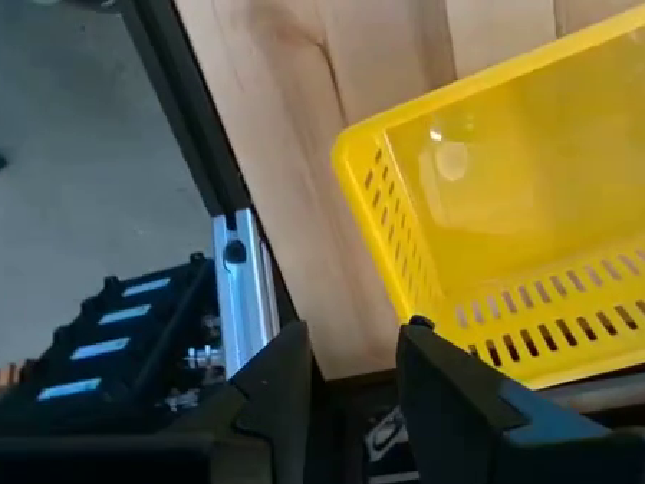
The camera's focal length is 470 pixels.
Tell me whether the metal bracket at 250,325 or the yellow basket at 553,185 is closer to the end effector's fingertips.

The metal bracket

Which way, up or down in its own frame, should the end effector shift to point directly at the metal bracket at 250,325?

Down

